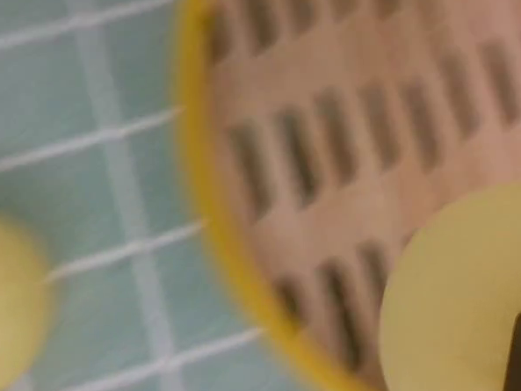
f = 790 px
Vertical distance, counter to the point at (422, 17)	0.031 m
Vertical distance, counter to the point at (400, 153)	0.034 m
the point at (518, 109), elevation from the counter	0.032 m
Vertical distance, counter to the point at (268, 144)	0.036 m
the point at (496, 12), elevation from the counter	0.030 m
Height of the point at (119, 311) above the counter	0.000 m
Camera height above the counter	0.275 m
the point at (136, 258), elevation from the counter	0.000 m
